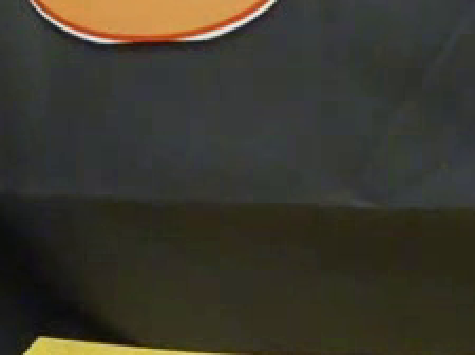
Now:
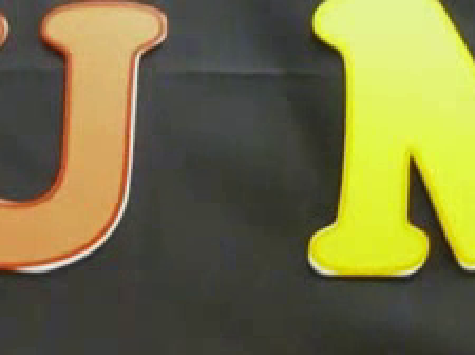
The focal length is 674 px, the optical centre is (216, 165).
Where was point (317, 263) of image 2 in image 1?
out of view
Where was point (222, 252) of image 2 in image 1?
[412, 3]
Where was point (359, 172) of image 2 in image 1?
out of view
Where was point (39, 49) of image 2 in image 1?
out of view
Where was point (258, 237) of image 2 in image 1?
out of view
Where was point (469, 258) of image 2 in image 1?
out of view
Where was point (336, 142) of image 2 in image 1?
out of view
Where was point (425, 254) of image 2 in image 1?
out of view
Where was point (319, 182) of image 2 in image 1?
out of view
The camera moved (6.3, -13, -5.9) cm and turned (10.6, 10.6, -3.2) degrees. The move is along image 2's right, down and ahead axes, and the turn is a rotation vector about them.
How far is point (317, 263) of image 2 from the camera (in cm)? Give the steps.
Same point in image 1: out of view, so can't triangulate
Depth by eye ≈ 62.5 cm
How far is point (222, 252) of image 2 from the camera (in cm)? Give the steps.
Same point in image 1: (412, 3)
Lens distortion: too large to triangulate
Depth by eye ≈ 63.1 cm
